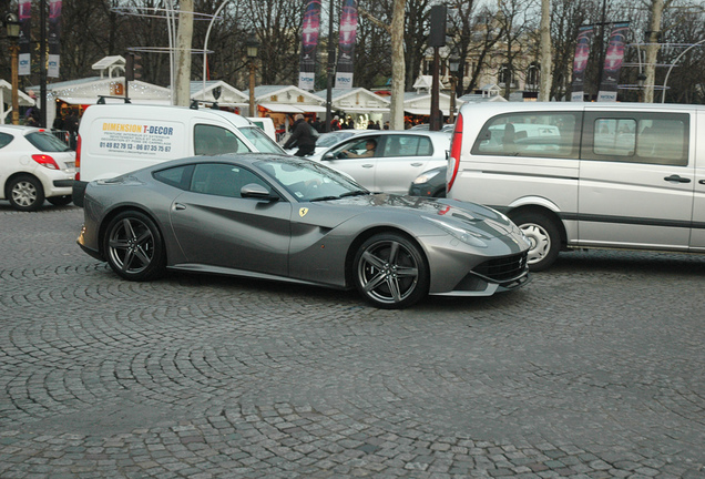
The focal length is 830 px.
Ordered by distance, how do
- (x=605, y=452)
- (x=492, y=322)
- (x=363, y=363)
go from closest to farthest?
(x=605, y=452) → (x=363, y=363) → (x=492, y=322)

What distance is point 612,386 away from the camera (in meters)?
4.88

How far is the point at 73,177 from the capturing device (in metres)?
14.9

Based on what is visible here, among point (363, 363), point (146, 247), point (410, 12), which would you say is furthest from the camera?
point (410, 12)

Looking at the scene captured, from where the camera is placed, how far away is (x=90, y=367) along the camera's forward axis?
5.20 m

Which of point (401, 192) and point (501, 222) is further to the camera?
point (401, 192)

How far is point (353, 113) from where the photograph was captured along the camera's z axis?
2039 inches

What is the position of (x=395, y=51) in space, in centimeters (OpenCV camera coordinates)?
(149, -658, 2906)

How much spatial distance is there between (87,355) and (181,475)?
85.1 inches

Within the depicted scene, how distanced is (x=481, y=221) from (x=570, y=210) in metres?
1.90

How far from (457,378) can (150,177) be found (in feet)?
14.2

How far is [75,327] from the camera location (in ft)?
20.5

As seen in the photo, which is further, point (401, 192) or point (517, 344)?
point (401, 192)

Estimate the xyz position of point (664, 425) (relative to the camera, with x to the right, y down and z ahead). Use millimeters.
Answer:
(1597, 950, 4246)

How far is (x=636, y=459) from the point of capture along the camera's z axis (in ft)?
12.4

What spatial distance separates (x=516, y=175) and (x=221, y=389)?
5.15 meters

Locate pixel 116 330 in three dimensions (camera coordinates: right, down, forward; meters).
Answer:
(-1.74, 0.68, 6.13)

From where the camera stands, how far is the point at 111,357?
5.42m

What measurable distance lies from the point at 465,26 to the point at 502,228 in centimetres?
4977

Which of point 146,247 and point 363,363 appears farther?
point 146,247

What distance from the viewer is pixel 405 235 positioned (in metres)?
6.82

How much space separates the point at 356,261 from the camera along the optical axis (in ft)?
22.8

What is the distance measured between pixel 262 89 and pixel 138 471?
43917mm
